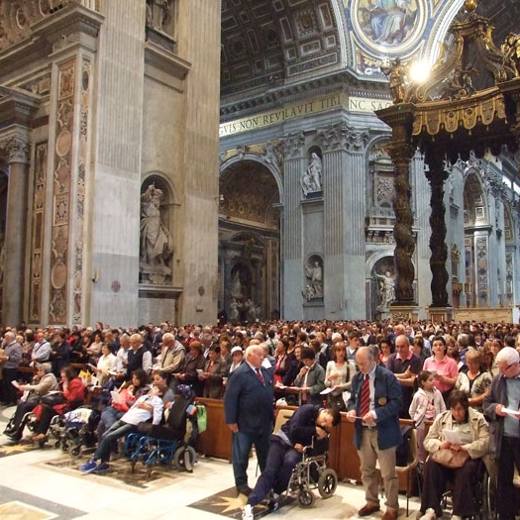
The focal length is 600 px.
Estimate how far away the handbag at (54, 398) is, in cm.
795.3
